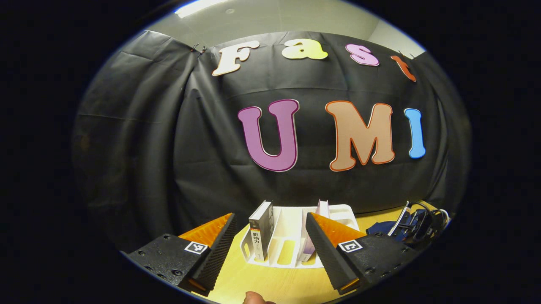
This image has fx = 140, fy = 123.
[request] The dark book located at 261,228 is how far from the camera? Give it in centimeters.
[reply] 33
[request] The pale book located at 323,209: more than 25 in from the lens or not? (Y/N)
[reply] N
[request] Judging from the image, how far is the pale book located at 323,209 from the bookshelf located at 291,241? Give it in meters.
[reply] 0.23
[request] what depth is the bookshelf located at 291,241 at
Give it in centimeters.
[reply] 43
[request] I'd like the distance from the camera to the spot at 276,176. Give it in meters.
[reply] 0.59
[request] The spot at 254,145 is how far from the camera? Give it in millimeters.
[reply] 581
